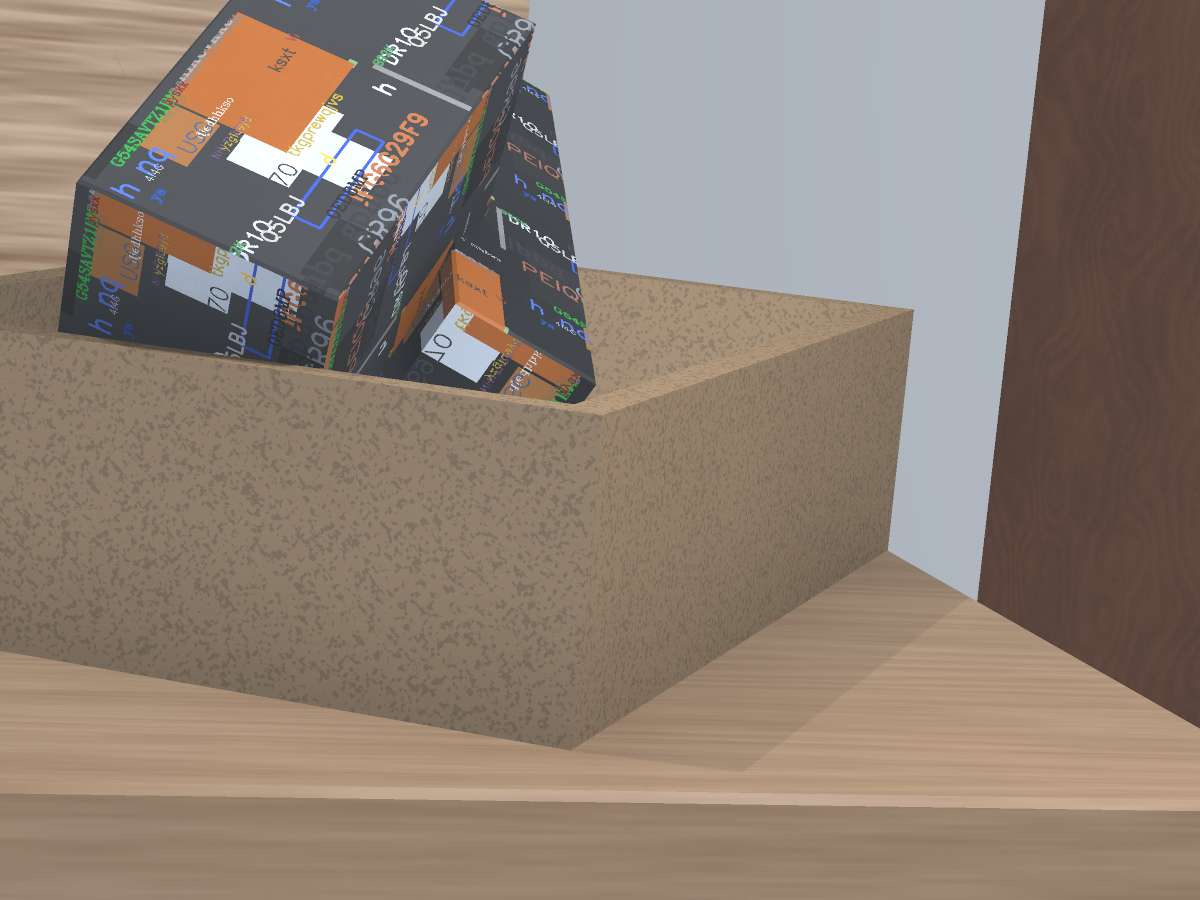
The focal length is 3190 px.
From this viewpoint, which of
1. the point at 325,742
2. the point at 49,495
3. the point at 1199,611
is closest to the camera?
the point at 325,742

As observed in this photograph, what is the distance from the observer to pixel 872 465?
0.95m

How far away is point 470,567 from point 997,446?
2.559 ft

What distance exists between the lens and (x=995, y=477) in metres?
1.46

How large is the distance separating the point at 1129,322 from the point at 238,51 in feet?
2.13

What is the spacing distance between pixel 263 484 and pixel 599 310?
0.29 metres

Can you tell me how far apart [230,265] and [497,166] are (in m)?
0.12

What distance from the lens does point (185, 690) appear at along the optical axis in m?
0.72

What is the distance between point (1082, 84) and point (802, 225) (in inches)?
141.48

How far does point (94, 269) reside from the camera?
2.419 ft

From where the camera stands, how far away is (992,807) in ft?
2.28

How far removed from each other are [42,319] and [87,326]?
3.85 inches

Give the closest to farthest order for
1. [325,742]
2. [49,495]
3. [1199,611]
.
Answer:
[325,742]
[49,495]
[1199,611]

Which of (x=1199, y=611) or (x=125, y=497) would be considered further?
(x=1199, y=611)

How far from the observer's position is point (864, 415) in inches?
36.60

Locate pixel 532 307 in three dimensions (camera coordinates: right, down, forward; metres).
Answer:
(-0.017, -0.036, 0.808)

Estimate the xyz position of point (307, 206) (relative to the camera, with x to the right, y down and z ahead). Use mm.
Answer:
(-67, -56, 730)

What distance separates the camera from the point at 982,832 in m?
0.70

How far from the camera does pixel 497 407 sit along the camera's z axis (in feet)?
2.29

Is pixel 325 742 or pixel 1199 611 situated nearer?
pixel 325 742

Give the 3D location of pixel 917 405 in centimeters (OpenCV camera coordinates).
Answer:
(48.3, -6.8, 485.3)

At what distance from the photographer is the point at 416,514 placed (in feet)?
2.32
